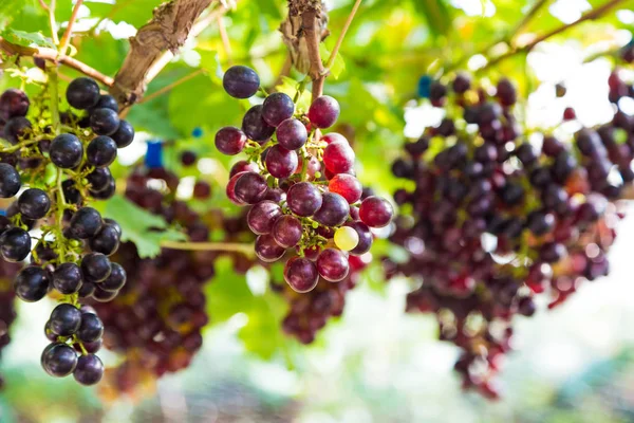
The grape stem at column 210, row 246 lies at roughly twenty-five inches from the camera.
Looking through the camera, pixel column 160, row 34 is about eighteen inches away.
The grape stem at column 210, row 246 and pixel column 160, row 34 are eight inches apart.
From the camera's viewpoint, the closer of pixel column 310, row 304 and pixel column 265, row 186 is pixel column 265, row 186.
Between pixel column 310, row 304 and pixel column 295, row 230, the distance is eleven inches.
